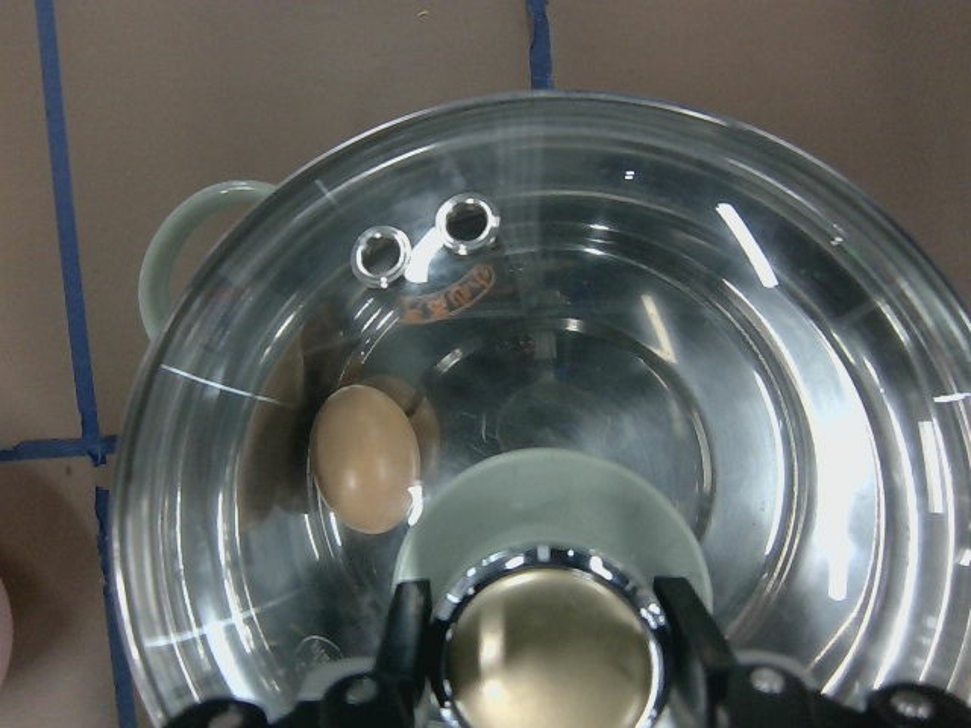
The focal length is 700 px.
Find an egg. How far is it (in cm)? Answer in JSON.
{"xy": [366, 461], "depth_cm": 26.2}
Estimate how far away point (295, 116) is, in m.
0.338
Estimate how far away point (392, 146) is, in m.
0.196
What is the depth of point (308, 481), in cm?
26.0
